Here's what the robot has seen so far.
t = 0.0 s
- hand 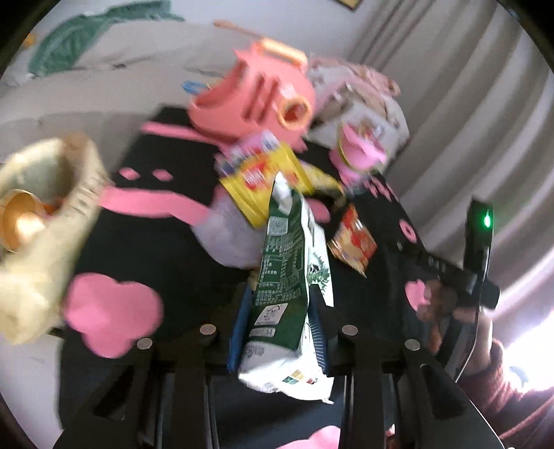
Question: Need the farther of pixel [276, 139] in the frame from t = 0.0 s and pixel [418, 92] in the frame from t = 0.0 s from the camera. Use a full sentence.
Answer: Between pixel [276, 139] in the frame from t = 0.0 s and pixel [418, 92] in the frame from t = 0.0 s, the more distant from the lens is pixel [418, 92] in the frame from t = 0.0 s.

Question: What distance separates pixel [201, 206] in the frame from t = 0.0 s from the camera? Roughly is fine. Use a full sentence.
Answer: Looking through the camera, pixel [201, 206] in the frame from t = 0.0 s is about 0.23 metres away.

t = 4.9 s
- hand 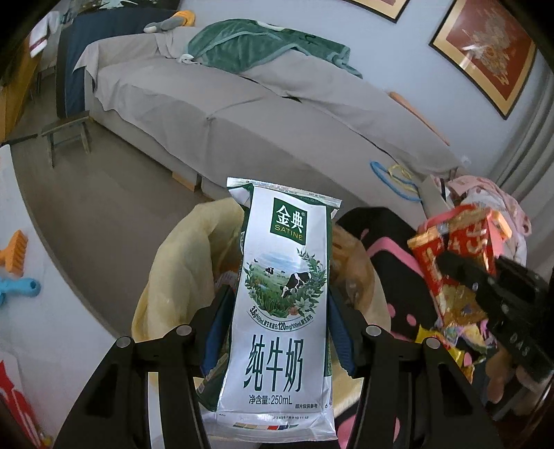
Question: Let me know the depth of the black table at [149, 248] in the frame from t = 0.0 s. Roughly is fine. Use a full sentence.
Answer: Looking through the camera, the black table at [149, 248] in the frame from t = 0.0 s is about 0.17 metres away.

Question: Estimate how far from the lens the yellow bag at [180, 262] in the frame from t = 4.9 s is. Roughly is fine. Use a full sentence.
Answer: The z-distance from the camera to the yellow bag at [180, 262] in the frame from t = 4.9 s is 0.16 metres.

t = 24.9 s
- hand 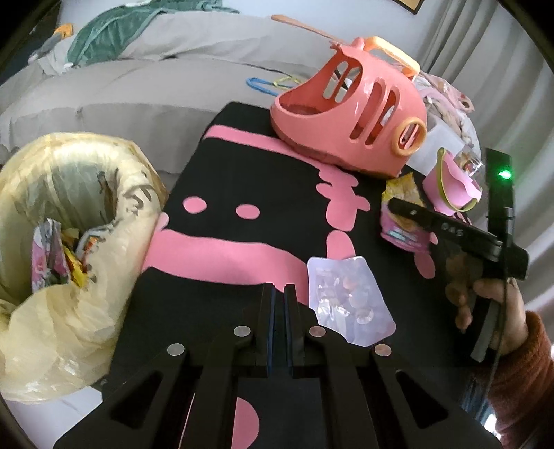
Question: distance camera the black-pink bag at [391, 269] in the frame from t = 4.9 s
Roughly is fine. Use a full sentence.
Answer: The black-pink bag at [391, 269] in the frame from t = 4.9 s sits 0.28 metres from the camera.

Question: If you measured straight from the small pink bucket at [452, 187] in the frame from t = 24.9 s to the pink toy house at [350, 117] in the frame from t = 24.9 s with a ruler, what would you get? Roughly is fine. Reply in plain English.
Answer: Straight-line distance, the small pink bucket at [452, 187] in the frame from t = 24.9 s to the pink toy house at [350, 117] in the frame from t = 24.9 s: 0.23 metres.

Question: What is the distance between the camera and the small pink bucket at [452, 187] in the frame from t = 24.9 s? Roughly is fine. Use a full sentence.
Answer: The depth of the small pink bucket at [452, 187] in the frame from t = 24.9 s is 0.26 metres.

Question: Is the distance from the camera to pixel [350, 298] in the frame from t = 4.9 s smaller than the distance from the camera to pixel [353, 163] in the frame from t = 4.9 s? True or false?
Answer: true

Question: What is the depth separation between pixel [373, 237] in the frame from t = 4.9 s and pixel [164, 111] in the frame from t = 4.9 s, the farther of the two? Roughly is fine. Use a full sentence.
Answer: The camera's distance to pixel [164, 111] in the frame from t = 4.9 s is greater than its distance to pixel [373, 237] in the frame from t = 4.9 s by 0.29 metres.

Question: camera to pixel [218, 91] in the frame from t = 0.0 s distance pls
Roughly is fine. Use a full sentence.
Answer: Pixel [218, 91] in the frame from t = 0.0 s lies at roughly 0.34 metres from the camera.

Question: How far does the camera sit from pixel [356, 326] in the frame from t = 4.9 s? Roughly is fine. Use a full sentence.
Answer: The z-distance from the camera to pixel [356, 326] in the frame from t = 4.9 s is 0.08 metres.

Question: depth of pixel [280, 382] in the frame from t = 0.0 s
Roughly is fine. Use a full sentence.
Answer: The depth at pixel [280, 382] in the frame from t = 0.0 s is 0.09 metres.

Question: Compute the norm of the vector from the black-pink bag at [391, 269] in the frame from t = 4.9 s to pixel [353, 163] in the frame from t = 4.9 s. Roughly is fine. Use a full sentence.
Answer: distance from the black-pink bag at [391, 269] in the frame from t = 4.9 s to pixel [353, 163] in the frame from t = 4.9 s is roughly 0.49 metres

